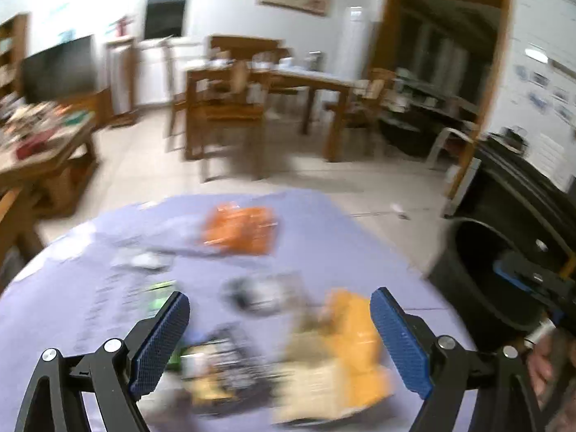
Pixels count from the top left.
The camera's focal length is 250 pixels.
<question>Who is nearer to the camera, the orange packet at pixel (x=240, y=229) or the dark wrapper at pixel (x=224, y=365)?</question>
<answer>The dark wrapper is in front.</answer>
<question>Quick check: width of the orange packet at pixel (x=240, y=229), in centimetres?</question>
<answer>That'd be about 5.6 centimetres.</answer>
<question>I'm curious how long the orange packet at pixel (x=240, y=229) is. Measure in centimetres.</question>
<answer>Somewhere around 8.7 centimetres.</answer>
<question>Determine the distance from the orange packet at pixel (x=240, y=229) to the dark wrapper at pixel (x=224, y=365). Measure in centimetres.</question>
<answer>roughly 15.3 centimetres</answer>
